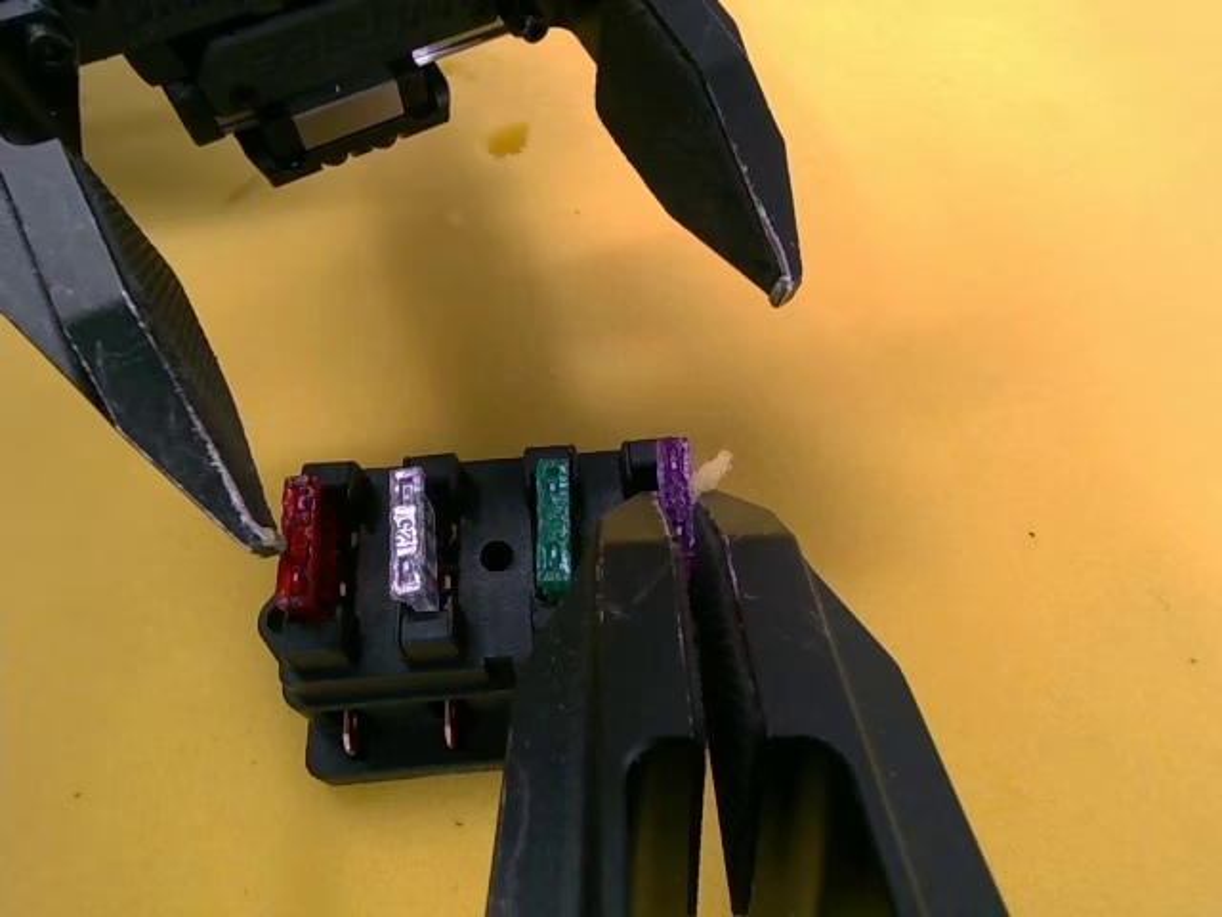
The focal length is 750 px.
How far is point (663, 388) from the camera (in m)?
0.153
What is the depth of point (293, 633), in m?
0.109
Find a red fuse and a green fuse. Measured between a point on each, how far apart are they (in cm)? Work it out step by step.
Red fuse: at (308, 577), depth: about 10.9 cm
Green fuse: at (554, 505), depth: about 12.1 cm
Gap in the image plane: about 3.7 cm
Depth gap = 12.1 - 10.9 = 1.2 cm
Straight-line distance = sqrt(gap in the image plane^2 + depth gap^2) = sqrt(3.7^2 + 1.2^2) = 3.9 cm
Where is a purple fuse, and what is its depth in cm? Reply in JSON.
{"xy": [676, 501], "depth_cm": 10.2}
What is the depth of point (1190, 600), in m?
0.128
